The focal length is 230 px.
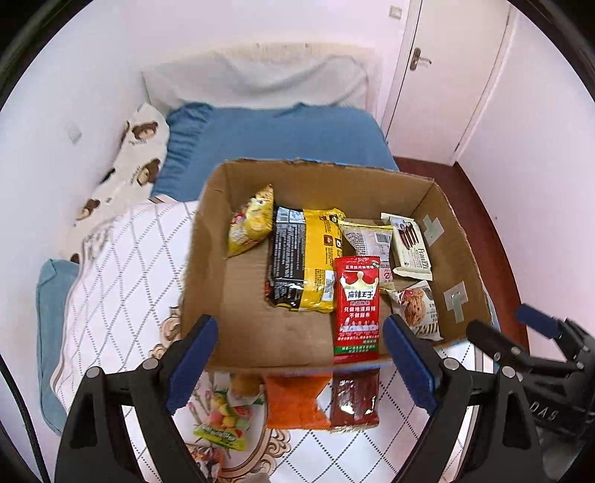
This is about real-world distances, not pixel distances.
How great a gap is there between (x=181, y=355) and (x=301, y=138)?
1.08 m

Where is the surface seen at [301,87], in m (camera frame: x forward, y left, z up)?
(1.065, -0.015, 0.940)

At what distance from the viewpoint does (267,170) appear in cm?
26.8

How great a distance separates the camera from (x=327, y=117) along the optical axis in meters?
1.09

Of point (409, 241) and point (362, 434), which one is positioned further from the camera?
point (409, 241)

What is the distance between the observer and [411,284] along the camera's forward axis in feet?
0.96

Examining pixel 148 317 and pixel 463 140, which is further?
pixel 463 140

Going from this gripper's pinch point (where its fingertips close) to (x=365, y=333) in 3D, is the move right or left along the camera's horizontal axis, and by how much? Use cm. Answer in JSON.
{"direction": "right", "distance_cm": 7.8}

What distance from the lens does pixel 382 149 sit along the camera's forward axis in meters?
0.99

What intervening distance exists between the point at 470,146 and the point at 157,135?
85.38 inches

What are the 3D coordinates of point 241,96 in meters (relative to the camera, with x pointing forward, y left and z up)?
(1.076, 0.336, 0.905)

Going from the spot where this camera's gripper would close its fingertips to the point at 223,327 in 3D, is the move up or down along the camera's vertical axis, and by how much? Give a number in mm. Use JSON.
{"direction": "down", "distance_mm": 57}

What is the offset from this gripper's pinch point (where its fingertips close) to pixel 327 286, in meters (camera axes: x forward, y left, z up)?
(0.131, -0.033, -0.005)

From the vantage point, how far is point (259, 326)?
25.8cm

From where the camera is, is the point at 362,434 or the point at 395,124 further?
the point at 395,124

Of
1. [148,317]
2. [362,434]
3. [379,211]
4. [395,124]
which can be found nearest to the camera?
[362,434]

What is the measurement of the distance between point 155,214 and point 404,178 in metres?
0.39

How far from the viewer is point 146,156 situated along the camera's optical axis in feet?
2.69

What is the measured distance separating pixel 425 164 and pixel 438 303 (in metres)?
1.75

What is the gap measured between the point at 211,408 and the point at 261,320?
13.2 centimetres

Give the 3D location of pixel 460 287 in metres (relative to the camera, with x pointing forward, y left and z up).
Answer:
(0.239, -0.209, -0.046)

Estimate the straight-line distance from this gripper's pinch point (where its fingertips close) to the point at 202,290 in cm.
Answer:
11.8

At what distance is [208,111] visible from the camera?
106.8 cm

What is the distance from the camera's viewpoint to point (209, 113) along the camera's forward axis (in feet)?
3.51

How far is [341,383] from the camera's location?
233mm

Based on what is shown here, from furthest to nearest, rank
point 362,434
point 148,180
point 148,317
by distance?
point 148,180 > point 148,317 > point 362,434

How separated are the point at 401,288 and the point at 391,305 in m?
0.03
